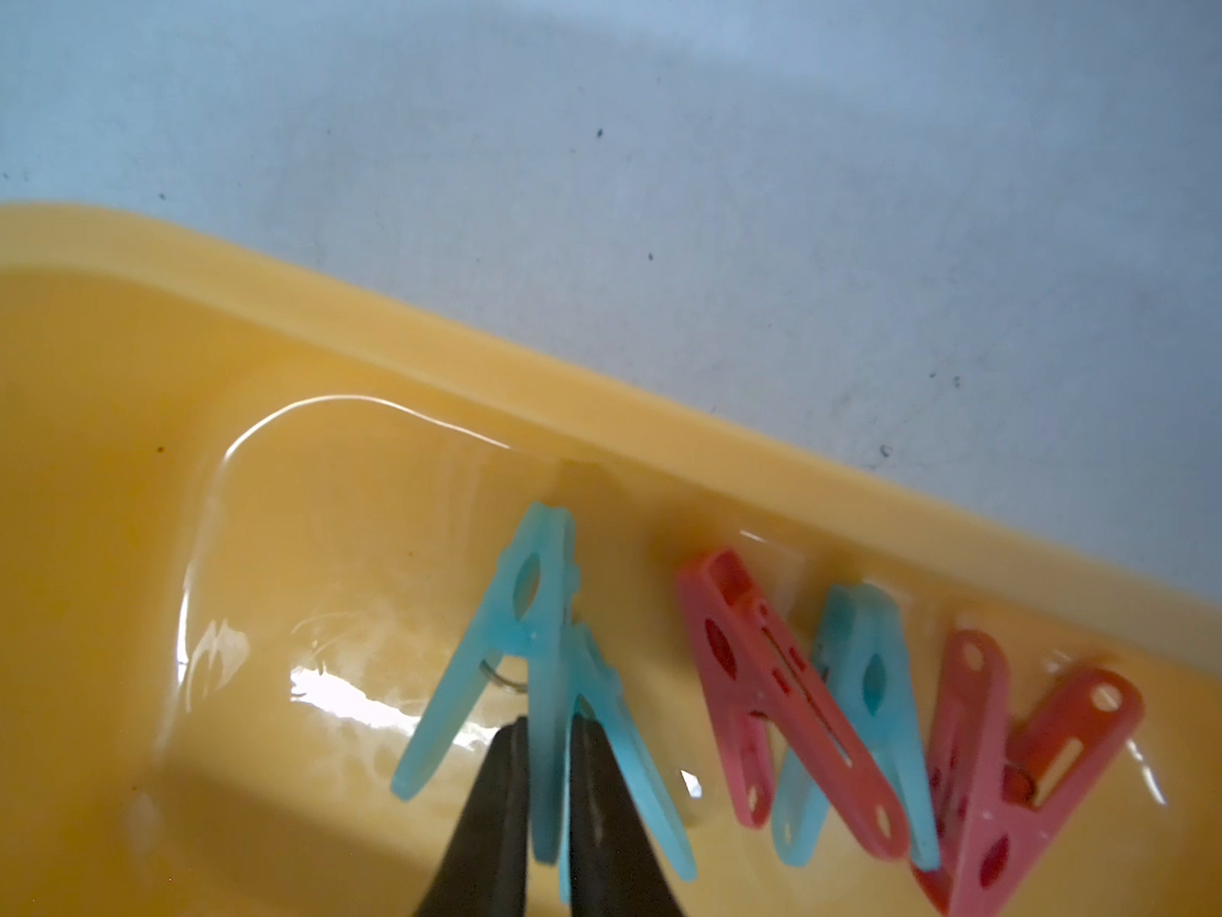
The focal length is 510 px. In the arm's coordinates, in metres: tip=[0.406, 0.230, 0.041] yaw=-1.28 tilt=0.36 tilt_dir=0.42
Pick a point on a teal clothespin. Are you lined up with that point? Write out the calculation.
Teal clothespin: pixel (531, 604)
Spot straight below the gripper: (556, 752)
Gap right in the image ≈ -0.006 m
Gap up in the image ≈ 0.023 m
Image right, in the arm's axes = (cos(yaw), sin(yaw)) = (cos(-1.28), sin(-1.28)) = (0.287, -0.958)
Image up, in the arm's axes = (-sin(yaw), cos(yaw)) = (0.958, 0.287)
Move = gap right * image right + gap up * image up = -0.006 * (0.287, -0.958) + 0.023 * (0.958, 0.287) = (0.020, 0.012) m
New position = tip + move = (0.406, 0.230) + (0.020, 0.012) = (0.426, 0.242) m
Distance to move = sqrt(0.020^2 + 0.012^2) = 0.023 m
Lined up (within 0.02 m)? 0.023 >= 0.02, so no
